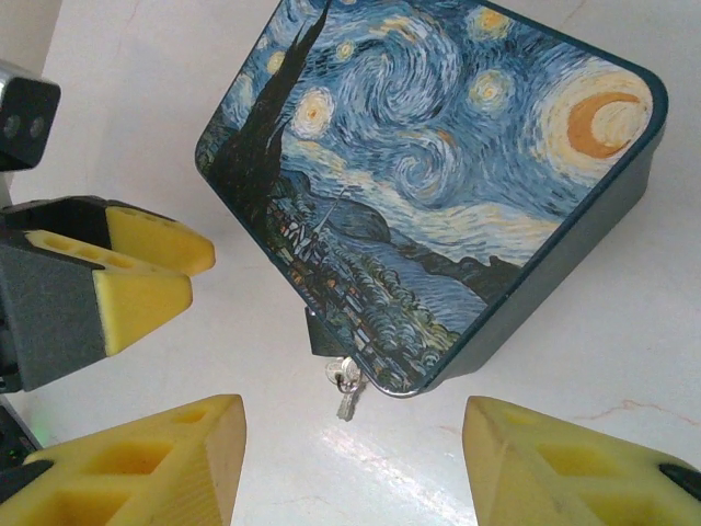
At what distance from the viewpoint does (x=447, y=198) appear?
0.148 m

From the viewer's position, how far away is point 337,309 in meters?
0.167

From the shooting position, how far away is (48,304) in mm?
157

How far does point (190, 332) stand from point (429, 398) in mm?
195

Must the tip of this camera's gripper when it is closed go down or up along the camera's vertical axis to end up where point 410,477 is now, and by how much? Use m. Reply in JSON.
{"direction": "down", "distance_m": 0.076}

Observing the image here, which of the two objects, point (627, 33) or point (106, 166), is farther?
point (106, 166)

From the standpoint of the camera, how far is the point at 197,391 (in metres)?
0.314

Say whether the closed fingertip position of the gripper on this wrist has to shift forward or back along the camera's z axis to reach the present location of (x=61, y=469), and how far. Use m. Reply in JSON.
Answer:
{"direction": "back", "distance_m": 0.032}

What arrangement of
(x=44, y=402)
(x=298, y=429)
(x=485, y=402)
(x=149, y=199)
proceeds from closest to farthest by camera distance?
(x=485, y=402), (x=298, y=429), (x=149, y=199), (x=44, y=402)

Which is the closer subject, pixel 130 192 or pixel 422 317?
pixel 422 317

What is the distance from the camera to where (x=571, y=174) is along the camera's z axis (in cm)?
12.8

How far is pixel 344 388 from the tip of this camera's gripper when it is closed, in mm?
157

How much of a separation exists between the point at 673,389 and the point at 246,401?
232 millimetres

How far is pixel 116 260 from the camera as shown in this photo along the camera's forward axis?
17.5 centimetres

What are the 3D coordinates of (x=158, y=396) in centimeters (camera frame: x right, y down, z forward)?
(-15.0, 10.5, 33.7)

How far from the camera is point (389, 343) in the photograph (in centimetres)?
15.3

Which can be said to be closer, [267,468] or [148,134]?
[267,468]

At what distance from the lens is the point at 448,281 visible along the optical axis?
5.69 inches

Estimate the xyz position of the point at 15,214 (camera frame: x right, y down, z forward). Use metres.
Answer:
(-0.147, -0.022, 0.189)

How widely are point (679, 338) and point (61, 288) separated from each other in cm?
23.5

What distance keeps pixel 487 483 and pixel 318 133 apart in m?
0.147

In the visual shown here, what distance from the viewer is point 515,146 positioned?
138mm

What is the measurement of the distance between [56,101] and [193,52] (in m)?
0.200

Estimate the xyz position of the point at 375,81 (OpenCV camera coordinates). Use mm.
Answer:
(11, -72, 170)

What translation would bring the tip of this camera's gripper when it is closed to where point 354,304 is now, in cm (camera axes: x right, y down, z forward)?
(0.1, -1.8, 6.9)

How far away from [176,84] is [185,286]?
26.9 centimetres

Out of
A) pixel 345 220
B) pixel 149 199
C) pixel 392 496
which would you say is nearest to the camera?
pixel 345 220
